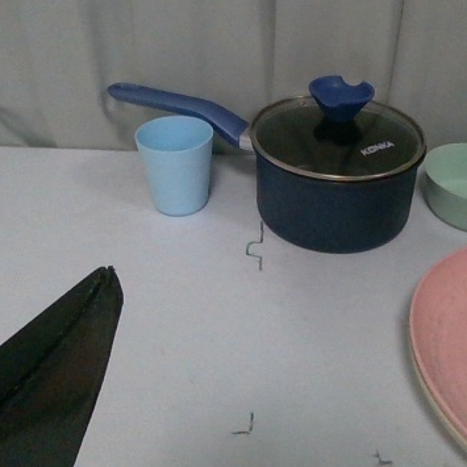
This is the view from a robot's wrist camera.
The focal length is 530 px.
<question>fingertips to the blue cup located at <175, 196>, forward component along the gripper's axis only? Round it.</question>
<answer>The blue cup located at <175, 196>: 36 cm.</answer>
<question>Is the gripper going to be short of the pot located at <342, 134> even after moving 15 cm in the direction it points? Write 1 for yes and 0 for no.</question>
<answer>1</answer>
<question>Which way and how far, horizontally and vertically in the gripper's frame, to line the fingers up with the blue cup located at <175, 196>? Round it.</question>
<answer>Shift 11 cm to the left and 22 cm down.</answer>
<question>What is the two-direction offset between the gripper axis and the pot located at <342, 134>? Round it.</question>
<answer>The in-plane displacement from the gripper axis to the pot located at <342, 134> amounts to 6 cm to the right and 16 cm down.</answer>
